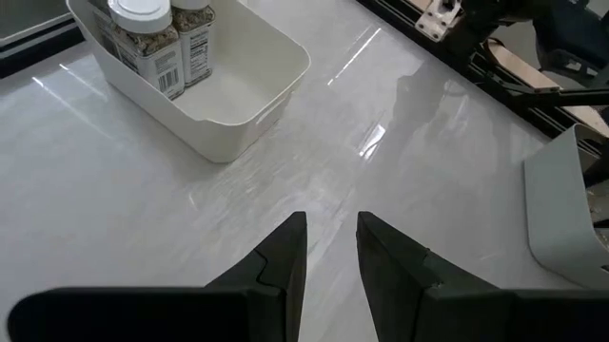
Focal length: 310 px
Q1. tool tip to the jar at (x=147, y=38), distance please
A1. 24 centimeters

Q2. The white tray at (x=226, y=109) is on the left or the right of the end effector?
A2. left

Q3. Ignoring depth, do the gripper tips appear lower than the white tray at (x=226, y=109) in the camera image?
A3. yes

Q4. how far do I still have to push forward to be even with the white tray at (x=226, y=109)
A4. 25 centimeters

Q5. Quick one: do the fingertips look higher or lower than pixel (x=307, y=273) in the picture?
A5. higher

